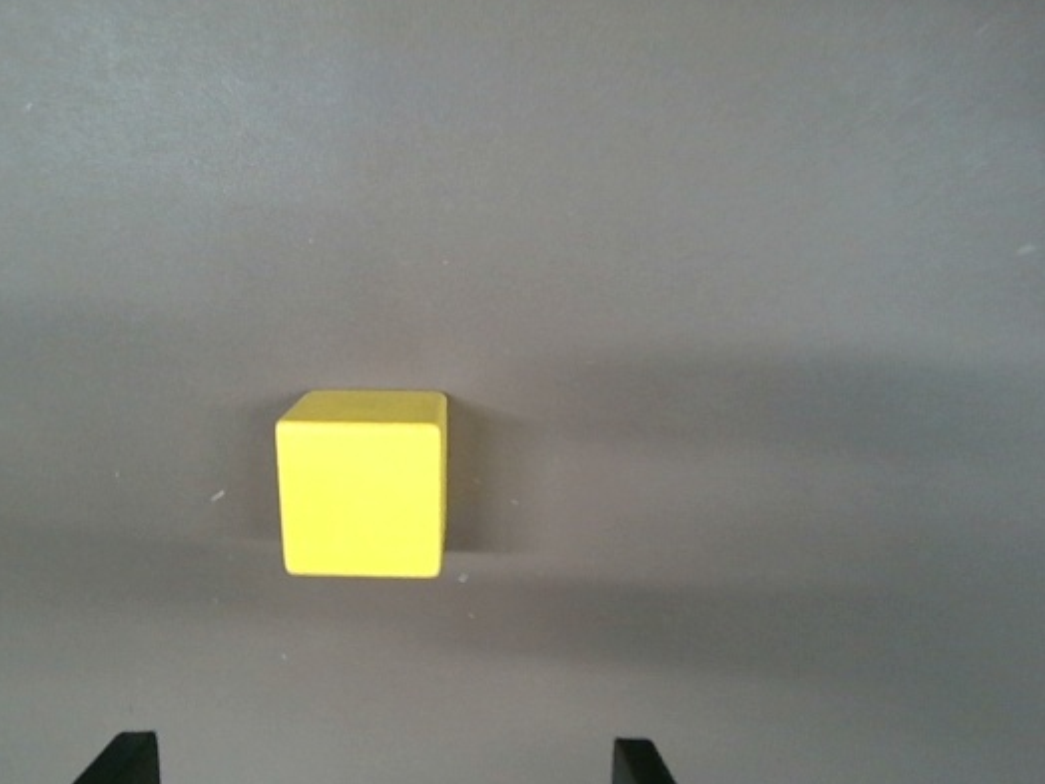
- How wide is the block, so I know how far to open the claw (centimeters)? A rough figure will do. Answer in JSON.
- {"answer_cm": 5}
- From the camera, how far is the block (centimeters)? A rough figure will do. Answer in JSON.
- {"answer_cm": 23}
